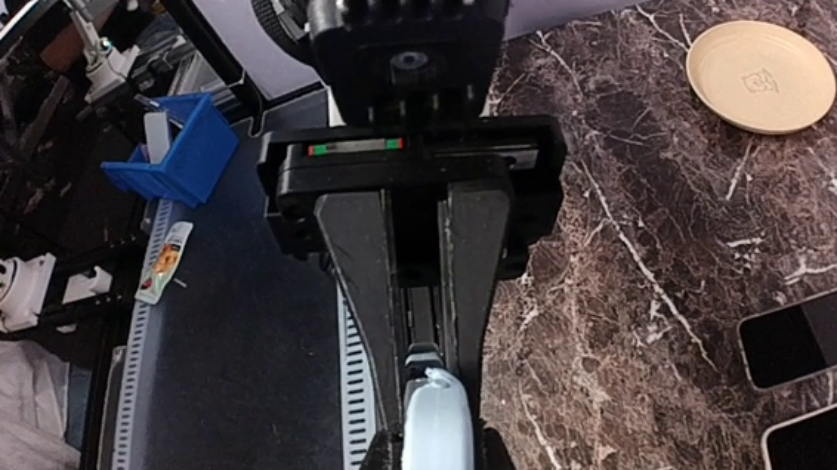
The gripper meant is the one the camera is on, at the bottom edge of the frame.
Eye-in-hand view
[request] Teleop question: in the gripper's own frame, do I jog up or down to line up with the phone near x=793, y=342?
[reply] Down.
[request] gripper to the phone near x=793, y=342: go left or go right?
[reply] Right.
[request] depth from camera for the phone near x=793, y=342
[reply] ~15 in.
